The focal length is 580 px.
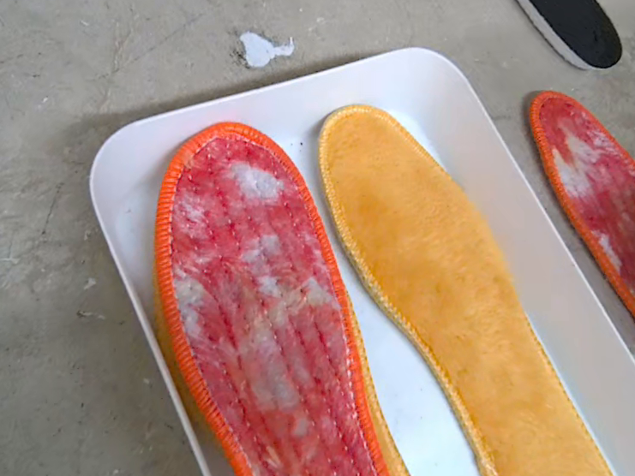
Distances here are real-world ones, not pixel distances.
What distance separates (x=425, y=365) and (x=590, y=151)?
0.179m

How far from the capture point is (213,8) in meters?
0.306

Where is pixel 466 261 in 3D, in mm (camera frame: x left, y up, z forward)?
(-74, -10, 279)

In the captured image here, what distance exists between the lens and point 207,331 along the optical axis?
0.220 m

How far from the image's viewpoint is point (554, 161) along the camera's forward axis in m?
0.330

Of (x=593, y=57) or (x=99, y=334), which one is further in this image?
(x=593, y=57)

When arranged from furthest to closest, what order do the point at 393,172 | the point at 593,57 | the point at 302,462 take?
1. the point at 593,57
2. the point at 393,172
3. the point at 302,462

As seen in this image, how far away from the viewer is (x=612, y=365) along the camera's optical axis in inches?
10.34

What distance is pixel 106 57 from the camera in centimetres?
27.7

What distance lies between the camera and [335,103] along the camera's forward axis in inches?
11.13

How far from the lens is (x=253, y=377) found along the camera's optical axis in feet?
0.727

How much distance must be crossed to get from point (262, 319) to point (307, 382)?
2.9 centimetres

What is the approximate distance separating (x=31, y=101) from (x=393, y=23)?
203mm

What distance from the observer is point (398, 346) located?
0.862 ft

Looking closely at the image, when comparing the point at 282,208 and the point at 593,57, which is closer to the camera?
the point at 282,208

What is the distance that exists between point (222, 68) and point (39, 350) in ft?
0.490

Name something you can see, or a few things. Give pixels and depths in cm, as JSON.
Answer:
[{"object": "orange insole", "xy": [454, 312], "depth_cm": 26.6}]

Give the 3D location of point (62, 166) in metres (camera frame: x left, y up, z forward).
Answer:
(0.107, 0.029, 0.252)
